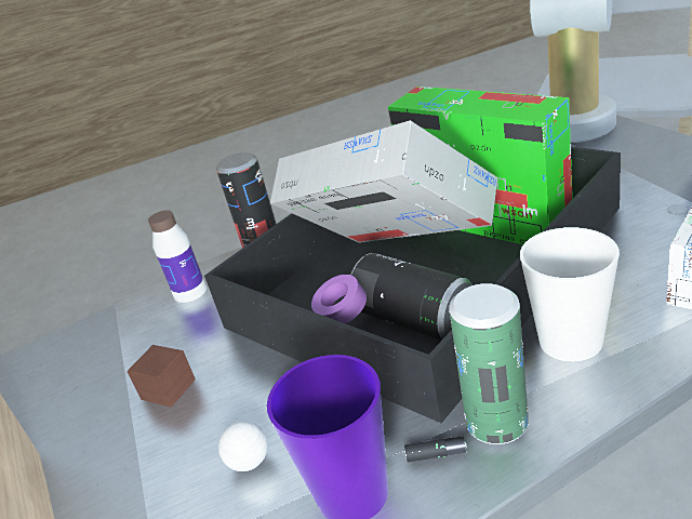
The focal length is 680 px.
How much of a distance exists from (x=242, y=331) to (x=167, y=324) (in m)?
0.114

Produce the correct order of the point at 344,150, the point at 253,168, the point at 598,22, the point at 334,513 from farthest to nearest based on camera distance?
the point at 598,22, the point at 253,168, the point at 344,150, the point at 334,513

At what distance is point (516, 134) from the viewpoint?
72.4cm

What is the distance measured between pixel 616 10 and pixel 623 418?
72.49 inches

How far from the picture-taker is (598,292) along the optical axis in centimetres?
58.1

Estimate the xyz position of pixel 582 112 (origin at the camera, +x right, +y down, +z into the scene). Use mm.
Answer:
(347, -215, 997)

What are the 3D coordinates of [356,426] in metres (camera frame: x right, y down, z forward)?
(0.007, 0.115, 0.467)

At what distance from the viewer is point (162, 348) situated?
0.706 metres

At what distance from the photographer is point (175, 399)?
27.33 inches

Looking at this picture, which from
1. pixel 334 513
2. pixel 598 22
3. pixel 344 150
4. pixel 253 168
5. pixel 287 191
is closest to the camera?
pixel 334 513

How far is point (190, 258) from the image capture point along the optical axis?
0.831 meters

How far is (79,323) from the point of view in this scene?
2.814 ft

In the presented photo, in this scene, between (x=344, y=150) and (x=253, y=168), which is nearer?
(x=344, y=150)

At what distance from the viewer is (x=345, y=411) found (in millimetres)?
553

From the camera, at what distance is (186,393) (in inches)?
27.74

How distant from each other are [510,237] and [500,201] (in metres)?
0.049

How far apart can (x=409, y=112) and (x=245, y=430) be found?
42.1 centimetres

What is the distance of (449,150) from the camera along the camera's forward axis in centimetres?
69.0

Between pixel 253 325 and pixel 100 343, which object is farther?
pixel 100 343

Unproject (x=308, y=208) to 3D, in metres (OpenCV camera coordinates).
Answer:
(-0.043, -0.059, 0.779)

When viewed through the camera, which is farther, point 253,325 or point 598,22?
point 598,22

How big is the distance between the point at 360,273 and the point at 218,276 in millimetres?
164

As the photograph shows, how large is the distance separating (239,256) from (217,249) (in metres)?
1.848
